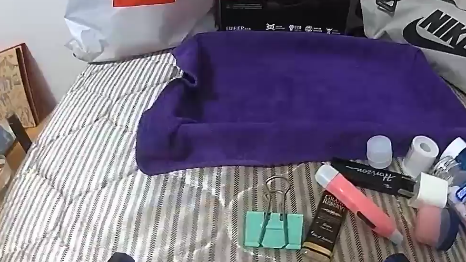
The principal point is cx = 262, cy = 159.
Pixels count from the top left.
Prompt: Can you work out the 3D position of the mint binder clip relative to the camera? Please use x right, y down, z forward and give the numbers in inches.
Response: (0.4, 1.6, 8.2)

